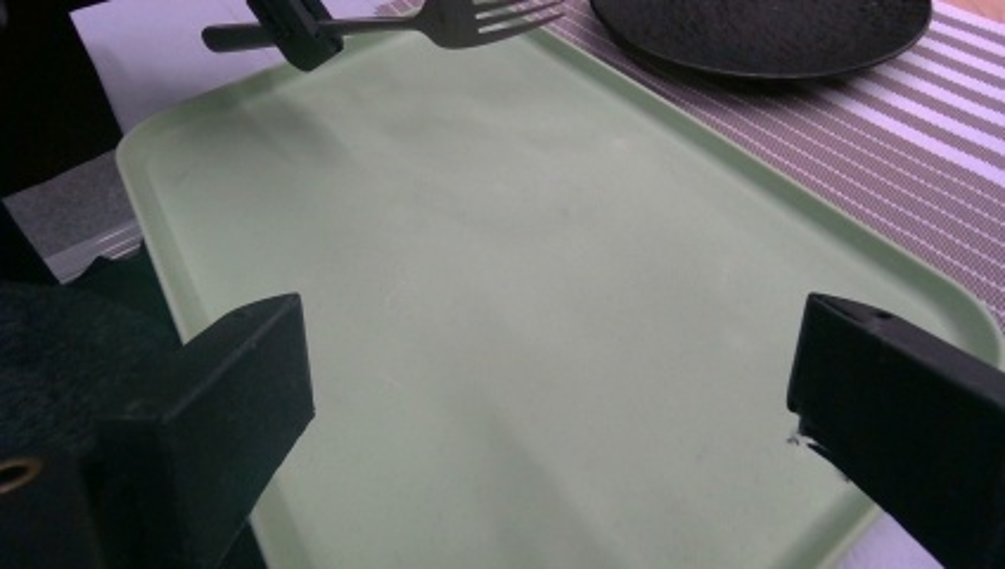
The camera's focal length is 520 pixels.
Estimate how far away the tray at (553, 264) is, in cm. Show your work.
Real size: about 33.4 cm
Opposite edges: (169, 301), (973, 301)
Size in pixels = 973 - 169 = 804 px
Distance from the camera = focal length * real size / size in pixels = 520 * 33.4 / 804 = 21.6 cm
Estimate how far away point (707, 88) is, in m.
0.31
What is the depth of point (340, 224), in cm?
26.3
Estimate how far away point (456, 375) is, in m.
0.21
